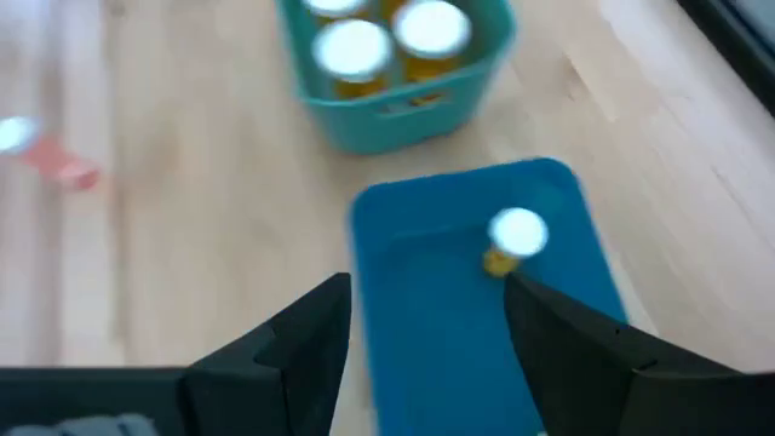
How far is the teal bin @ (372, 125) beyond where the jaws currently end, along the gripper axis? Roughly 16.3 centimetres.
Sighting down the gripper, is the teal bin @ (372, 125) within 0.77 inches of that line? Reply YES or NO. NO.
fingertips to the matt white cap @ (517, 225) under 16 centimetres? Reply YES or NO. YES.
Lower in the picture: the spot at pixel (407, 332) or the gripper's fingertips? The spot at pixel (407, 332).
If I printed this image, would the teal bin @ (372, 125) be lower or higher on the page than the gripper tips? Higher.
